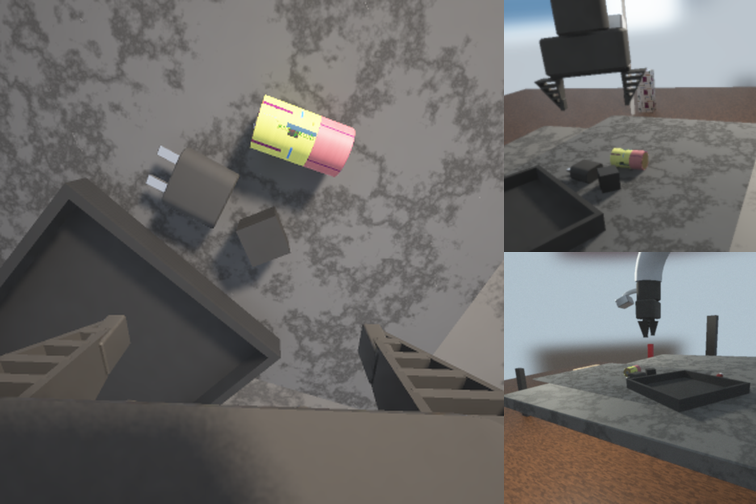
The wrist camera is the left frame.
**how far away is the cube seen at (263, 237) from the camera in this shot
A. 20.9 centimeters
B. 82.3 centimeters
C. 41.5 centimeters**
A.

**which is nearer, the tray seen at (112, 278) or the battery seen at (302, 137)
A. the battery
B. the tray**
A.

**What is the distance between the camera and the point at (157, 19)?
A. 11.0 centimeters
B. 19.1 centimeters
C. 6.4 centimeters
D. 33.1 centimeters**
B.

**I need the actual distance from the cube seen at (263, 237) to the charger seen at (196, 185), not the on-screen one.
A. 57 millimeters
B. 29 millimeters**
A.

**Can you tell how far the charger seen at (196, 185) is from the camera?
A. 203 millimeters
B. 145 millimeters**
A.

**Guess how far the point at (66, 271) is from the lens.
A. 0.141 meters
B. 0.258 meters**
B.

